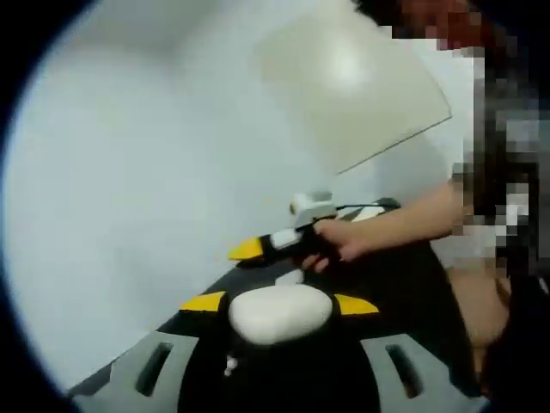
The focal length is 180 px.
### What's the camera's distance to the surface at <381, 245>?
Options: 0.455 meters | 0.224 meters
0.224 meters

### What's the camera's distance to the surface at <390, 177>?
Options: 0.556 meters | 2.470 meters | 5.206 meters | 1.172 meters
0.556 meters

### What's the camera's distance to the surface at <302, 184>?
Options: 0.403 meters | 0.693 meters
0.693 meters

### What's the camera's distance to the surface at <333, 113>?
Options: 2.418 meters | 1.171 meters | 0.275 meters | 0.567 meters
0.567 meters

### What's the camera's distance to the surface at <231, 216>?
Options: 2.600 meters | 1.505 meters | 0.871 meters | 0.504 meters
0.871 meters

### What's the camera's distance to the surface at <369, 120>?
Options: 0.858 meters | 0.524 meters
0.524 meters

